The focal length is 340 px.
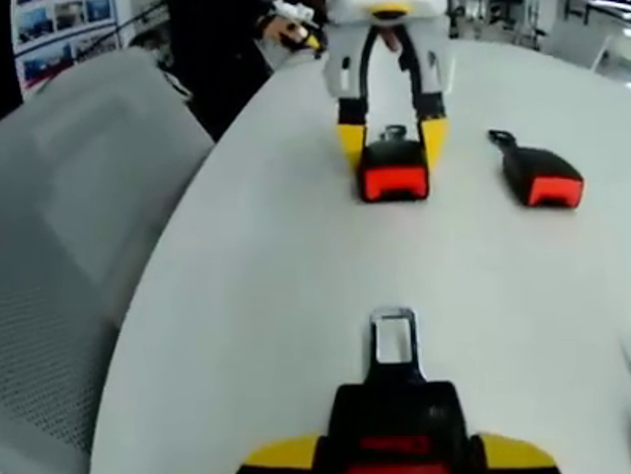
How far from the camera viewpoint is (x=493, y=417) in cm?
10.5

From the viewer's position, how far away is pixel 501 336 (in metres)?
0.134

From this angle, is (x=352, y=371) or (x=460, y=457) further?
(x=352, y=371)

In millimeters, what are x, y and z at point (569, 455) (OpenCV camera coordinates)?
(97, 84, 80)

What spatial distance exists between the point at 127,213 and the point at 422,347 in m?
0.282

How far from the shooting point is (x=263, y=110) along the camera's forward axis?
52.7cm

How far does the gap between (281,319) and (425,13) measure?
0.698ft

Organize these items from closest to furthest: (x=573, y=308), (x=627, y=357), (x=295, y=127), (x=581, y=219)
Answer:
(x=627, y=357), (x=573, y=308), (x=581, y=219), (x=295, y=127)

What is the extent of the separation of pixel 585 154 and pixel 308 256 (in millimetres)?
320

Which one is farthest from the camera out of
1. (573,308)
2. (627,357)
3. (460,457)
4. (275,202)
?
(275,202)

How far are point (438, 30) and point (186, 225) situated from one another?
0.251 meters

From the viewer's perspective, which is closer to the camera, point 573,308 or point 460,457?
point 460,457

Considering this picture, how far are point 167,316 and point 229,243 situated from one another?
0.070m

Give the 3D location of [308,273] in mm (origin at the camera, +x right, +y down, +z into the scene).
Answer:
(-4, 21, 195)

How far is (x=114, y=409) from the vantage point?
145 millimetres

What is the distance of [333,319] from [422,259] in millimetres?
64

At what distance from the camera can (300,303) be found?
0.584ft

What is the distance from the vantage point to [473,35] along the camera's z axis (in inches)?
184.11

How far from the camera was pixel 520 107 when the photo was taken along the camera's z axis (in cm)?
40.6

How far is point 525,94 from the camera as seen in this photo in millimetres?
469

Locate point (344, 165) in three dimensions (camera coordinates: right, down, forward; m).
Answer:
(0.025, -0.065, 0.299)

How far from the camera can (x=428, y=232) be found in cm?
20.4

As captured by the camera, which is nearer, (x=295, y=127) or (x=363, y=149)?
(x=363, y=149)
